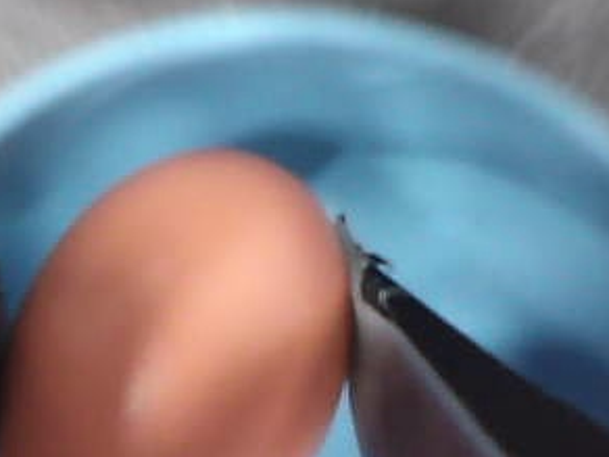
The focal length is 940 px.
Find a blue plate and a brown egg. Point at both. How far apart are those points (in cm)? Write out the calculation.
Blue plate: pixel (518, 211), depth ≈ 13.5 cm
Brown egg: pixel (174, 368), depth ≈ 10.4 cm
Difference in the image plane ≈ 5.1 cm
Depth difference = 13.5 - 10.4 = 3.1 cm
Straight-line distance = √(difference in the image plane² + depth difference²) = √(5.1² + 3.1²) = 6.0 cm
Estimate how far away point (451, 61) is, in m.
0.113
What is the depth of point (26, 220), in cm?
13.8
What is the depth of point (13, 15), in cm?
17.5
